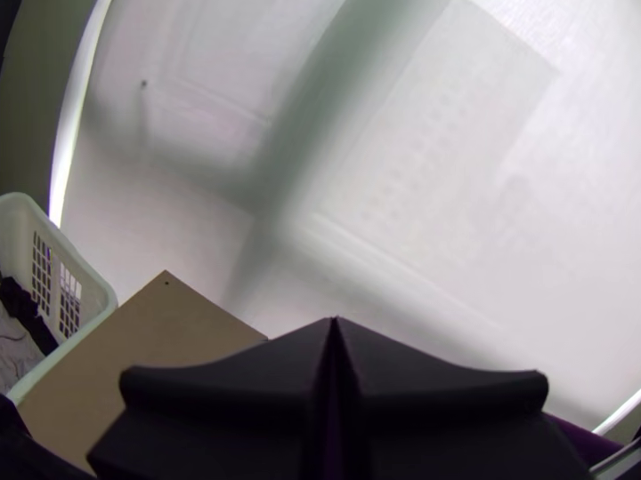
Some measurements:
Prompt: camera to the point at (406, 167) distance pls
(in cm) No need to be exact. Don't use digits.
Response: Forty-three centimetres.

Prompt: does the point at (312, 127) sit further than 62 centimetres away from the lens
Answer yes or no.
Response: No.

Prompt: Work out how far the point at (466, 273) is from the camera's viewpoint. (in cm) No need to be exact. Don't use digits.
Response: Forty-seven centimetres.

Prompt: Determine whether the point at (243, 40) is positioned at a distance of less than 60 centimetres from the camera. Answer yes or no.
Response: Yes.

Prompt: Camera-to-point at (562, 56) range in cm? No need to be exact. Don't use digits.
Response: Twenty-nine centimetres.

Prompt: please estimate depth for the point at (159, 159)
(in cm) No need to be exact. Don't use digits.
Response: Forty-eight centimetres.

Prompt: Is the point at (110, 219) less than 40 centimetres out from the lens? Answer yes or no.
Response: No.

